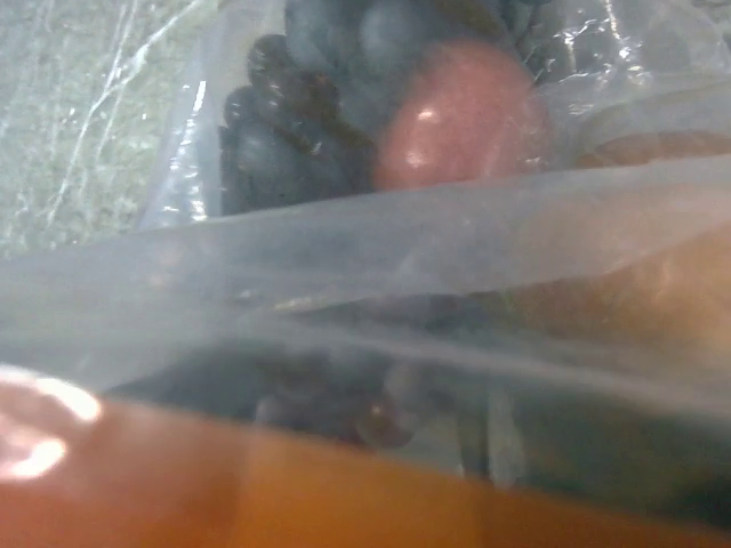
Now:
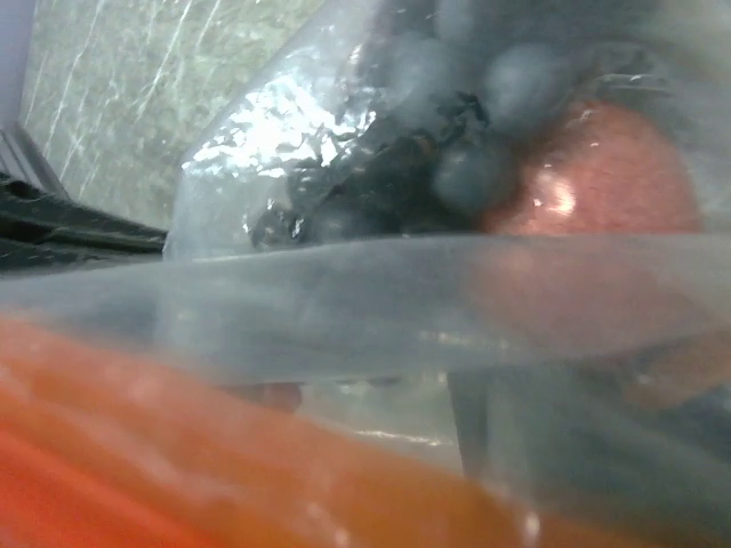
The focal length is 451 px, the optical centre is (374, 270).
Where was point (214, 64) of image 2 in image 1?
[113, 171]
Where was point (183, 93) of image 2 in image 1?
[88, 198]
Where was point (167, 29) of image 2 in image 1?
[68, 145]
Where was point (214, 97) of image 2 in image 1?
[116, 199]
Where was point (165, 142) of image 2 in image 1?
[75, 242]
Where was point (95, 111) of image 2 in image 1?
[5, 223]
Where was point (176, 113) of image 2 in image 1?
[83, 216]
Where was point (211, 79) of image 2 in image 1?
[112, 184]
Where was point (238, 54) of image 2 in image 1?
[132, 161]
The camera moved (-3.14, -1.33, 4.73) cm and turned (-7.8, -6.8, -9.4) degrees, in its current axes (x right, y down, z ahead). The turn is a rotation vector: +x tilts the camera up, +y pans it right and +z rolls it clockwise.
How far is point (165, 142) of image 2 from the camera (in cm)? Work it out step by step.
In image 1: (75, 242)
Lens distortion: small
Corrected for the turn = (75, 242) rotated by (7.8, 6.8, 9.4) degrees = (153, 141)
Shift in x = 153 − 165 = -12 px
Pixels from centre = 153 − 374 = -221 px
Depth = (focal length × move right − pixels from centre × move ahead) ÷ shift = (451 × (-3.14) − (-221) × 4.73) ÷ (-12) = (-1416.14 − (-1045.33)) ÷ (-12) = -370.81 ÷ (-12) = 30.9 cm
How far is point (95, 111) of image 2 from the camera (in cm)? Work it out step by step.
In image 1: (5, 223)
Lens distortion: small
Corrected for the turn = (5, 223) rotated by (7.8, 6.8, 9.4) degrees = (93, 113)
Shift in x = 93 − 95 = -2 px, too small to triangulate
Estimated depth ≈ 38.6 cm
